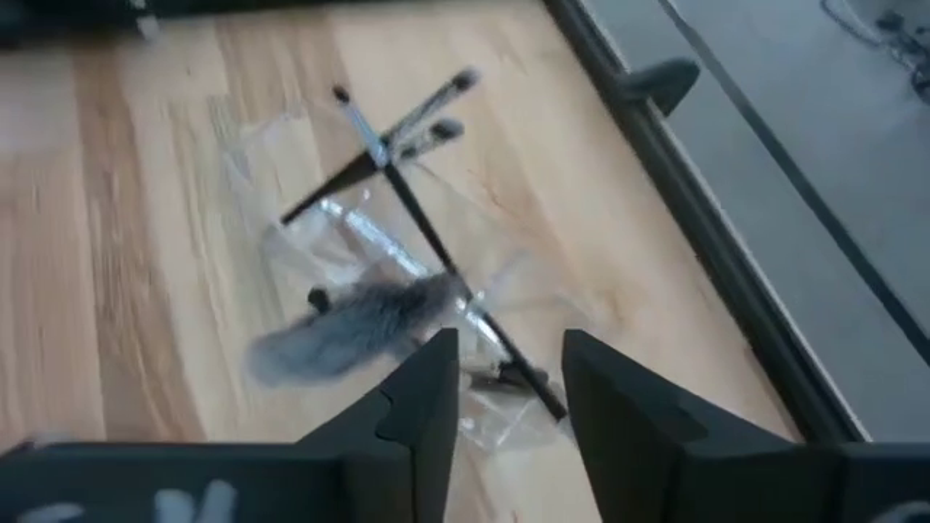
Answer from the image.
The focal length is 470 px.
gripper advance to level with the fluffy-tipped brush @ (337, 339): 16 millimetres
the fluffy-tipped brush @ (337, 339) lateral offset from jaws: 45 millimetres left
